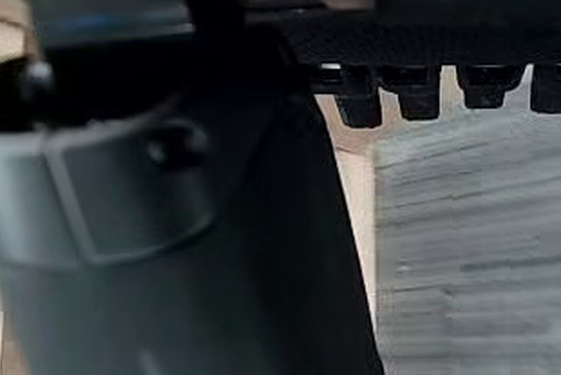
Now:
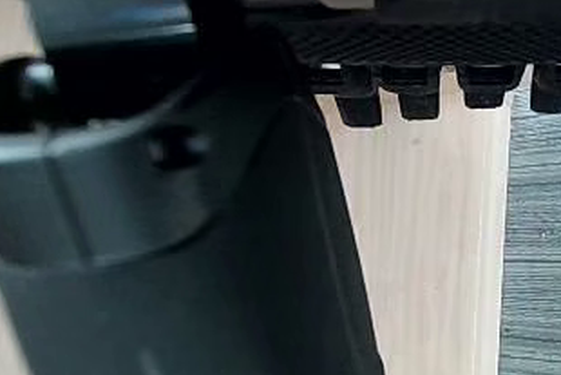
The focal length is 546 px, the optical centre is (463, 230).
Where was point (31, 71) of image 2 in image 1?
on the gripper
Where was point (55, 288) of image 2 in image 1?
on the gripper
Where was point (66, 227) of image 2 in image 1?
on the gripper
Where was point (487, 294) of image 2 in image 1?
hidden
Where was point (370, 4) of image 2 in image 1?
on the gripper
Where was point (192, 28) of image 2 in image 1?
on the gripper
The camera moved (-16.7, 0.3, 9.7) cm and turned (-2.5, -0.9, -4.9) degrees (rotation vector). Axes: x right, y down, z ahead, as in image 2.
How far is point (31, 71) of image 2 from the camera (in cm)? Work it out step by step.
Same point in image 1: it moves with the camera, so can't triangulate
Depth ≈ 5.0 cm
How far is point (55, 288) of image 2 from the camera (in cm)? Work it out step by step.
Same point in image 1: it moves with the camera, so can't triangulate
Depth ≈ 4.7 cm
